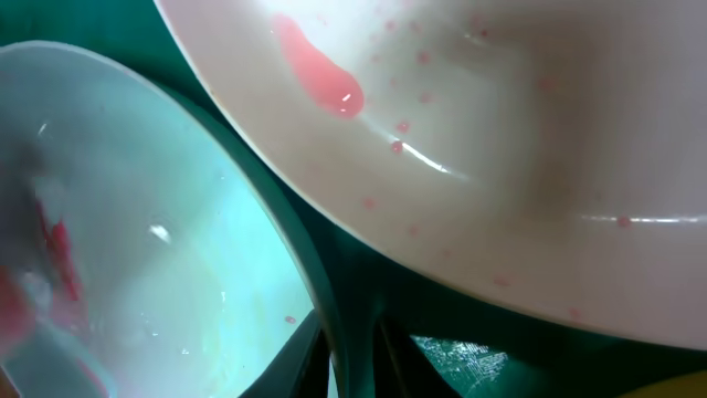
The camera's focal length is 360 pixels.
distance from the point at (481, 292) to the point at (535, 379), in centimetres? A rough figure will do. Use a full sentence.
The point at (535, 379) lies at a distance from the point at (481, 292) of about 4 centimetres.
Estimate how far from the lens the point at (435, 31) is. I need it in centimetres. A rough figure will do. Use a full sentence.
The depth of the point at (435, 31) is 8 centimetres.
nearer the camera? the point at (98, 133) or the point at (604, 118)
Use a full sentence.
Of the point at (604, 118) and the point at (98, 133), the one nearer the lens is the point at (604, 118).
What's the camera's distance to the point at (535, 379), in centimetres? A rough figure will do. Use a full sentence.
The point at (535, 379) has a depth from the camera of 9 centimetres.
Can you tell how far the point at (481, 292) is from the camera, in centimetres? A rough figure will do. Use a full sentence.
The point at (481, 292) lies at roughly 7 centimetres from the camera.
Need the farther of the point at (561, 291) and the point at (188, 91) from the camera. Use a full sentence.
Between the point at (561, 291) and the point at (188, 91), the one lying at greater depth is the point at (188, 91).
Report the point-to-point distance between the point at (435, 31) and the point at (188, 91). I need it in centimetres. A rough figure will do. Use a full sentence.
Measured in 3D, the distance from the point at (435, 31) to the point at (188, 91) is 8 centimetres.
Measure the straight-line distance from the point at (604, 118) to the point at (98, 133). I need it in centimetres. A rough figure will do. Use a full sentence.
The vector from the point at (604, 118) to the point at (98, 133) has a length of 15 centimetres.
